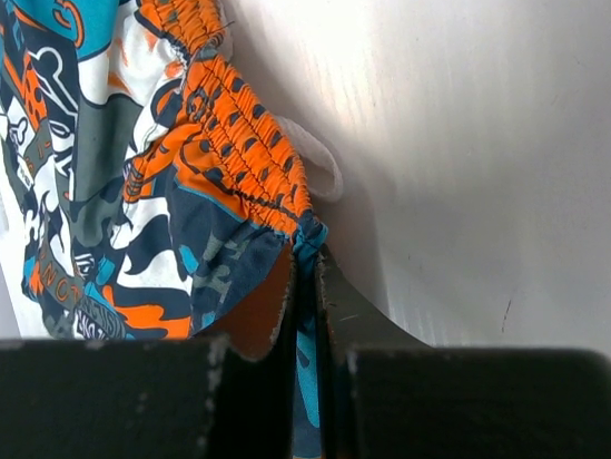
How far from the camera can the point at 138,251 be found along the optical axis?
0.268 meters

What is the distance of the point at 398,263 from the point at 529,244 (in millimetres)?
44

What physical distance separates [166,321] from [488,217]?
0.649 feet

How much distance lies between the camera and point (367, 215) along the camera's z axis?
161mm

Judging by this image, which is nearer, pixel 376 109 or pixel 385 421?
pixel 385 421

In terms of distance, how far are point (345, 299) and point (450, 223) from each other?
0.165ft

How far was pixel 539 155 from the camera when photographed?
4.62 inches

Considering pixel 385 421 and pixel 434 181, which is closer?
pixel 385 421

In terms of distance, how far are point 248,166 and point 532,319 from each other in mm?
116

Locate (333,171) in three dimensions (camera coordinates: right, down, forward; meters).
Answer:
(0.011, -0.022, 0.166)

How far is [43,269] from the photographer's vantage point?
43.5cm

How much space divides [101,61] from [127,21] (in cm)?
2.7

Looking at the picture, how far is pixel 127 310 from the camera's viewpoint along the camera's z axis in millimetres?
284

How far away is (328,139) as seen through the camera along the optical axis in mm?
170

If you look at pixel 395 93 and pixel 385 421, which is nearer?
pixel 385 421

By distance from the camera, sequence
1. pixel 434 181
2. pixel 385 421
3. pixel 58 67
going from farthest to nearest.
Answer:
1. pixel 58 67
2. pixel 434 181
3. pixel 385 421

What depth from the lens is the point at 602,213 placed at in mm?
108

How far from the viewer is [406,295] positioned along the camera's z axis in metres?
0.152

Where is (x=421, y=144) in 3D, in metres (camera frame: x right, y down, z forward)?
(0.038, -0.028, 0.142)

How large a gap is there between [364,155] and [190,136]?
9.2 centimetres

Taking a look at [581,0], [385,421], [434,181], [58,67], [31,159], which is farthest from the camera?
[31,159]

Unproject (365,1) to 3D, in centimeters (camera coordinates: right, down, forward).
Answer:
(2.1, -7.9, 15.0)

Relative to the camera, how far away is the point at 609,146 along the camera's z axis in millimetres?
106
